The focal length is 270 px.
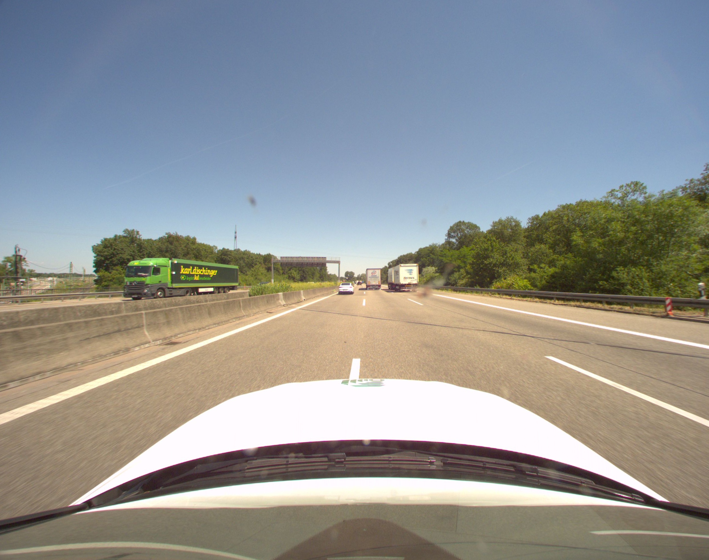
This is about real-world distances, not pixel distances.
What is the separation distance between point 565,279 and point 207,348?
2137cm

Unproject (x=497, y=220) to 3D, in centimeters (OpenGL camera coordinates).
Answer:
(3960, 1634, -7636)

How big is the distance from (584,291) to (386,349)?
17155 millimetres

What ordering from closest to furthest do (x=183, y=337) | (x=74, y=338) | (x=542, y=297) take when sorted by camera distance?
(x=74, y=338) < (x=183, y=337) < (x=542, y=297)

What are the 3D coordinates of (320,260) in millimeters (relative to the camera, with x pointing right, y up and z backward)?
(-11151, 4913, -75354)

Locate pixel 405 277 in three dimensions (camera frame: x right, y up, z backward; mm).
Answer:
(6078, 106, -34889)

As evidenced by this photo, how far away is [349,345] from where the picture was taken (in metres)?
6.24

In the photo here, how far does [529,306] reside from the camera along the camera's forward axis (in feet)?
48.2

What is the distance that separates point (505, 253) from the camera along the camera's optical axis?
33356 mm

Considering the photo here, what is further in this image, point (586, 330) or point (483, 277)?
point (483, 277)

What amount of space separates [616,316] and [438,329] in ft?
26.4

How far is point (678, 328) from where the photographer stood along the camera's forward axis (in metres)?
7.66

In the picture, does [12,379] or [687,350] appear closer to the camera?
[12,379]

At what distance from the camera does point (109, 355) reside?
17.9 feet

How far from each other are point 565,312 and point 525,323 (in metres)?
4.22

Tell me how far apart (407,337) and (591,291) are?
50.9ft

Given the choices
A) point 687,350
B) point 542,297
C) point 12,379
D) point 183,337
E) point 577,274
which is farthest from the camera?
point 542,297

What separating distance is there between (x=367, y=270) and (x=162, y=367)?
42330 millimetres

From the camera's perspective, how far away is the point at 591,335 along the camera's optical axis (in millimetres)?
6993

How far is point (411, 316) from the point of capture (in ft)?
36.6

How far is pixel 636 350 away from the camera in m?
5.46

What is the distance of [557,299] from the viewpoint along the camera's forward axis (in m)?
18.7

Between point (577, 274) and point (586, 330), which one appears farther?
point (577, 274)
